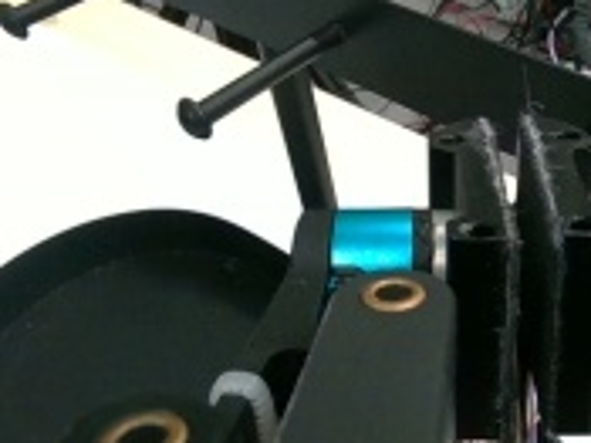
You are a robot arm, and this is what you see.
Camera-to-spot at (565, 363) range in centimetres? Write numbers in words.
Eight centimetres
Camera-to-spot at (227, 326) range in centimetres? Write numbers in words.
Thirty-five centimetres
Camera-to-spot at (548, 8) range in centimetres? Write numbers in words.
One hundred forty-seven centimetres
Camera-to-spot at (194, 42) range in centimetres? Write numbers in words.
Fifty-five centimetres
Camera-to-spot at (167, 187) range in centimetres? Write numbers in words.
Forty-three centimetres
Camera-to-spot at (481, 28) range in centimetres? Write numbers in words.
One hundred sixty-one centimetres
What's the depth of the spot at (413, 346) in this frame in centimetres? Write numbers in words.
Seven centimetres
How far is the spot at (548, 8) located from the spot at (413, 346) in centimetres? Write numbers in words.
One hundred fifty-six centimetres
